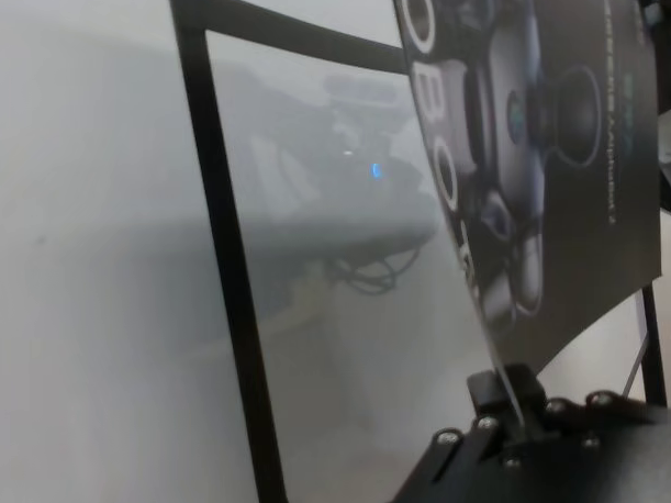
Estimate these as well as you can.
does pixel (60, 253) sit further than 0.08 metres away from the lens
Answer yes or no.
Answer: yes
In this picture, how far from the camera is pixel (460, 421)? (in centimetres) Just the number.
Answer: 43.1
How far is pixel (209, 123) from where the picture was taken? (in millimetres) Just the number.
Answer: 244
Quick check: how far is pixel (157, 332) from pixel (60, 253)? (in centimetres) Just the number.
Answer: 4.1
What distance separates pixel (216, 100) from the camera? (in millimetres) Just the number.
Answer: 249
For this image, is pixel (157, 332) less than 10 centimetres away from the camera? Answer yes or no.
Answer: no
